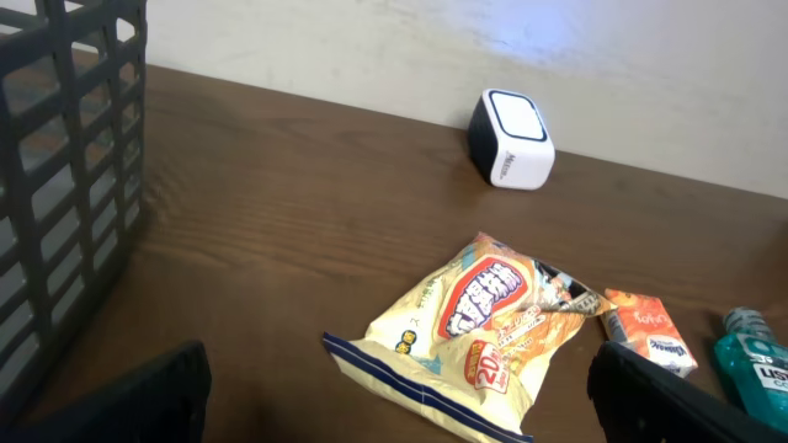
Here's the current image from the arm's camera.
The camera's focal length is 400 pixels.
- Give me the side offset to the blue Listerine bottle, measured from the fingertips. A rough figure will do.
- The lateral move that lines the hand up with the blue Listerine bottle is 29 cm to the right.
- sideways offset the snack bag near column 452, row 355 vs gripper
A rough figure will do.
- To line the gripper up with the snack bag near column 452, row 355, it needs to move 4 cm to the right.
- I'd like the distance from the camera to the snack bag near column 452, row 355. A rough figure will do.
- From the look of it, the snack bag near column 452, row 355 is 25 cm from the camera.
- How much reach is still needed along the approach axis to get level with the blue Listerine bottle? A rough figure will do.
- Ignoring sideways offset, the blue Listerine bottle is ahead of the fingertips along the gripper's axis by 17 cm.
